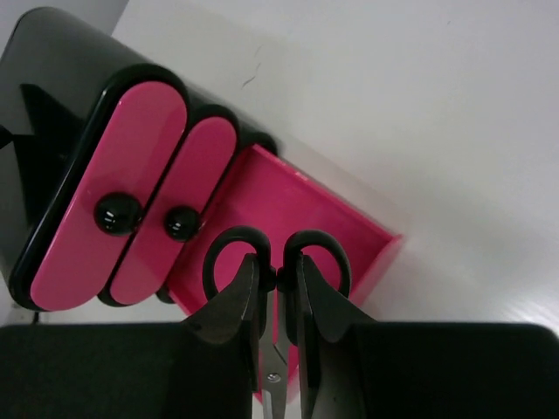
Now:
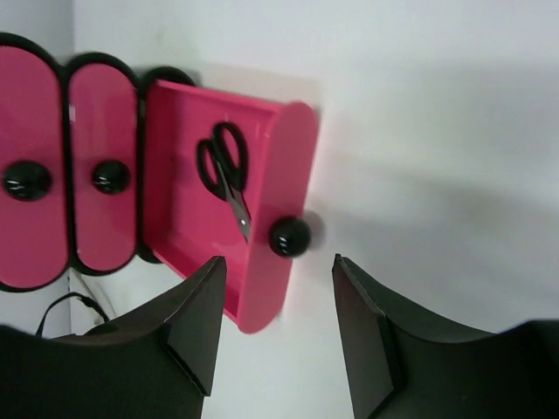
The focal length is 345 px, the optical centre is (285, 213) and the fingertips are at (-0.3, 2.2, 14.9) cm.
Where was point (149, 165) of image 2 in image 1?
[209, 213]
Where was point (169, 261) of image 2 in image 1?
[183, 303]
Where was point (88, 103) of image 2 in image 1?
[197, 149]
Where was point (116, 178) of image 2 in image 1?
[189, 228]
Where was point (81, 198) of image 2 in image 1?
[142, 233]
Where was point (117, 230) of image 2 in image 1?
[150, 267]
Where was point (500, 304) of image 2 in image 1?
out of view
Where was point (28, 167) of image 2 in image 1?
[127, 201]
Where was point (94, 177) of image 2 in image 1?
[169, 219]
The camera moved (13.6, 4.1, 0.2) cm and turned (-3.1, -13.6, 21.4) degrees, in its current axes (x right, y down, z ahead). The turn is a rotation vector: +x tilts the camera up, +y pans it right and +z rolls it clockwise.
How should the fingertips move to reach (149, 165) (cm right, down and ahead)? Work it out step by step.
Match in image 1: (209, 213)
Lens distortion: small
Corrected for the turn = (209, 213) rotated by (3.1, 13.6, -21.4) degrees = (292, 207)
Parallax in x = 292 - 149 = 143 px
Pixels from centre = 292 - 285 = 7 px
Depth = (focal length * move right - pixels from centre * move ahead) / parallax = (345 * 13.6 - 7 * 0.2) / 143 = (4692 - 1.4) / 143 = 4690.6 / 143 = 32.8 cm
Right of the camera = (x - centre x) * depth / focal length = (149 - 285) * 32.8 / 345 = -12.9 cm
Down from the camera = (y - centre y) * depth / focal length = (165 - 213) * 32.8 / 345 = -4.6 cm
From the fingertips = (right, down, depth) - fingertips = (-12.9, -4.6, 32.8) - (-0.3, 2.2, 14.9) = (-12.6, -6.8, 17.9) cm
Is that point where the fingertips would close? no
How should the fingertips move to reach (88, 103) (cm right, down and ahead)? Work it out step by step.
Match in image 1: (197, 149)
Lens distortion: small
Corrected for the turn = (197, 149) rotated by (3.1, 13.6, -21.4) degrees = (259, 153)
Parallax in x = 259 - 88 = 171 px
Pixels from centre = 259 - 285 = -26 px
Depth = (focal length * move right - pixels from centre * move ahead) / parallax = (345 * 13.6 - (-26) * 0.2) / 171 = (4692 - (-5.2)) / 171 = 4697.2 / 171 = 27.5 cm
Right of the camera ~ -15.9 cm
Down from the camera ~ -8.9 cm
From the fingertips = (right, down, depth) - fingertips = (-15.9, -8.9, 27.5) - (-0.3, 2.2, 14.9) = (-15.6, -11.1, 12.6) cm
Is that point where the fingertips would close? no
